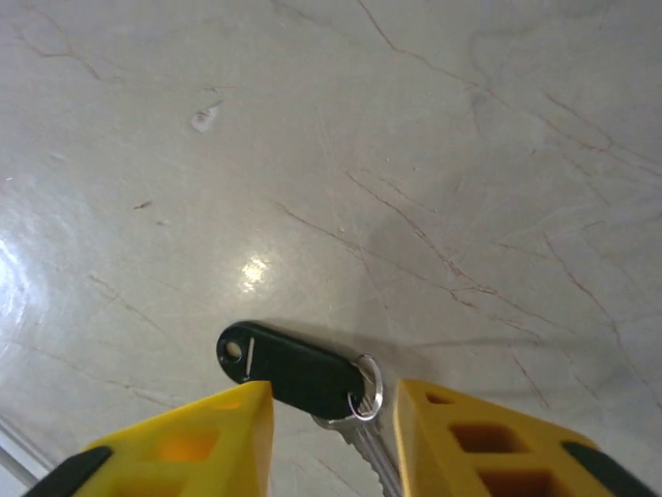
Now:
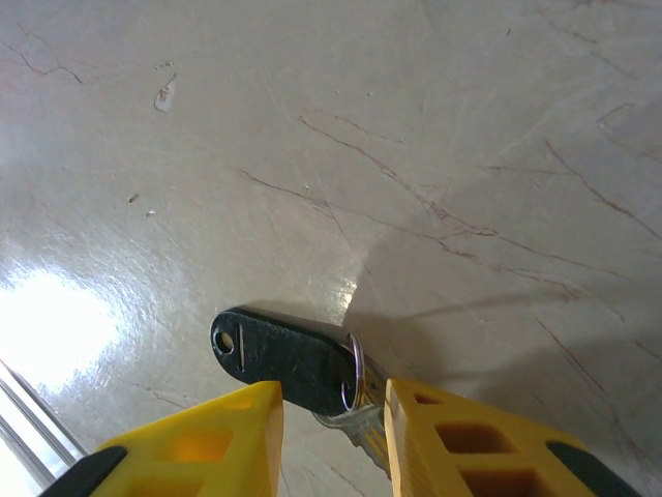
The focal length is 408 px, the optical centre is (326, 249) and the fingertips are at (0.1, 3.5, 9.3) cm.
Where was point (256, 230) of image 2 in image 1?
[282, 257]
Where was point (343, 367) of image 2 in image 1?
[353, 381]
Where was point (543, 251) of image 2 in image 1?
[527, 310]
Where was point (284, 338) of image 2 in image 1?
[298, 353]
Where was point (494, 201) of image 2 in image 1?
[499, 269]
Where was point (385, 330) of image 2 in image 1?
[392, 354]
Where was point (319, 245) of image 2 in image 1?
[344, 279]
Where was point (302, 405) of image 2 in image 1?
[304, 409]
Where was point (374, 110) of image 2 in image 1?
[417, 182]
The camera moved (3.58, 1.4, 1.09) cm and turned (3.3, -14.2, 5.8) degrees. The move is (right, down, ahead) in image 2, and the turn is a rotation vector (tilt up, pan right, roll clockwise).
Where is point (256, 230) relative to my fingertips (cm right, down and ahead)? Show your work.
Match in image 1: (282, 257)
Lens distortion: small
Without the rotation = (282, 257) rotated by (-3.3, 14.2, -5.8) degrees = (386, 280)
Parallax in x = 386 - 256 = 130 px
Pixels from centre = 386 - 326 = 60 px
Depth = (focal length × move right - pixels from centre × move ahead) / parallax = (408 × 3.58 - 60 × 1.09) / 130 = (1460.64 - 65.4) / 130 = 1395.24 / 130 = 10.7 cm
Right of the camera = (x - centre x) × depth / focal length = (256 - 326) × 10.7 / 408 = -1.8 cm
Down from the camera = (y - centre y) × depth / focal length = (230 - 249) × 10.7 / 408 = -0.5 cm
Offset = (right, down, depth) - fingertips = (-1.8, -0.5, 10.7) - (0.1, 3.5, 9.3) = (-1.9, -4.0, 1.4) cm
Would closing now pinch that exact spot? no
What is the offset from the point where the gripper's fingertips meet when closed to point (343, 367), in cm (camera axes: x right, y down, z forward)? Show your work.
Match in image 1: (353, 381)
Lens distortion: small
Without the rotation = (353, 381) rotated by (-3.3, 14.2, -5.8) degrees = (476, 406)
Parallax in x = 476 - 343 = 133 px
Pixels from centre = 476 - 326 = 150 px
Depth = (focal length × move right - pixels from centre × move ahead) / parallax = (408 × 3.58 - 150 × 1.09) / 133 = (1460.64 - 163.5) / 133 = 1297.14 / 133 = 9.8 cm
Right of the camera = (x - centre x) × depth / focal length = (343 - 326) × 9.8 / 408 = 0.4 cm
Down from the camera = (y - centre y) × depth / focal length = (367 - 249) × 9.8 / 408 = 2.8 cm
Offset = (right, down, depth) - fingertips = (0.4, 2.8, 9.8) - (0.1, 3.5, 9.3) = (0.3, -0.7, 0.5) cm
Would closing now pinch that exact spot? maybe
